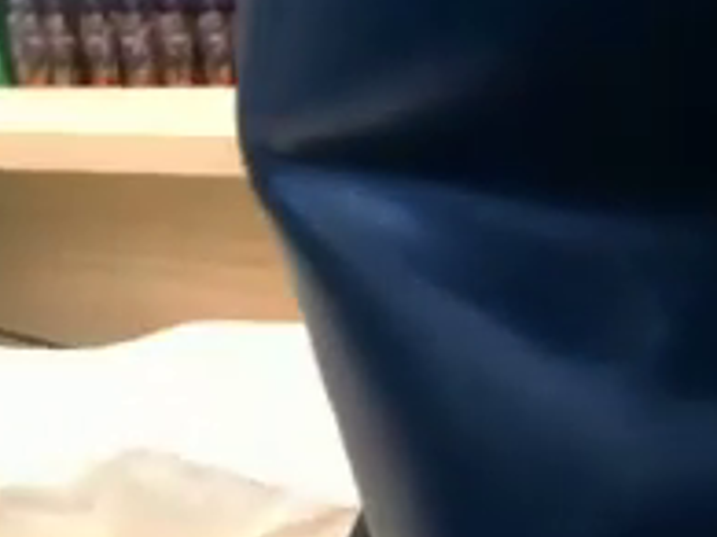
Input: Which is further into the scene, the point at (193, 38) or the point at (86, 277)?
Output: the point at (193, 38)
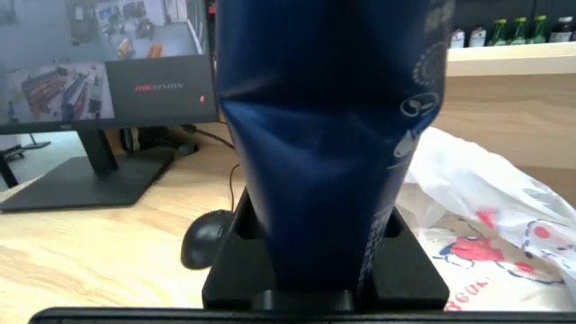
Input: Which is further into the scene, the point at (200, 40) or the point at (183, 286)?
Output: the point at (200, 40)
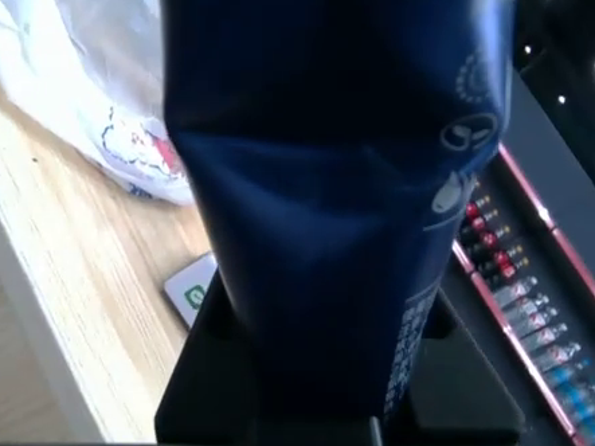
Input: Which is further into the scene, the point at (101, 188) or the point at (375, 247)?
Output: the point at (101, 188)
